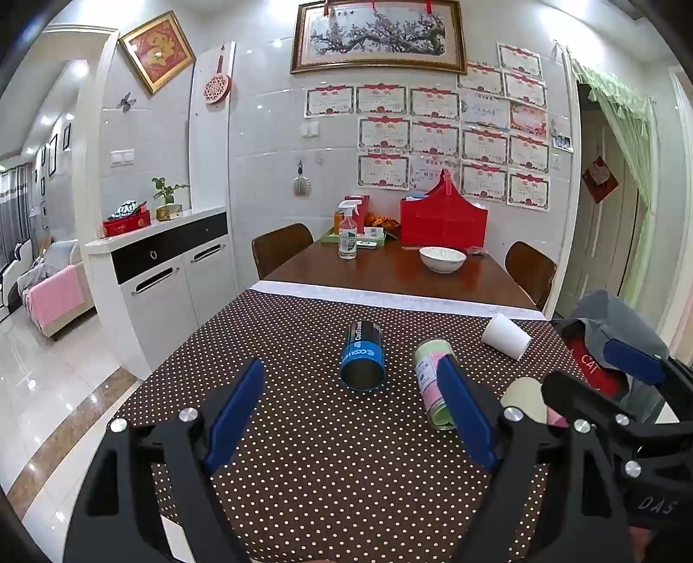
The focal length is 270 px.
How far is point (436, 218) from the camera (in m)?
1.152
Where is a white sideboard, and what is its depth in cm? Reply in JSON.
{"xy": [169, 268], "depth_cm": 113.4}
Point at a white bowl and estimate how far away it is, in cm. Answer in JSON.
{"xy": [443, 259], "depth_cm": 83.4}
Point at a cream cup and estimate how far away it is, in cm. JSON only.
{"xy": [524, 399], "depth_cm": 26.4}
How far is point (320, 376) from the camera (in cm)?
41.7
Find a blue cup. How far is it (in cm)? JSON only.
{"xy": [363, 363], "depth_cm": 37.0}
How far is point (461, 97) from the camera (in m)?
1.047
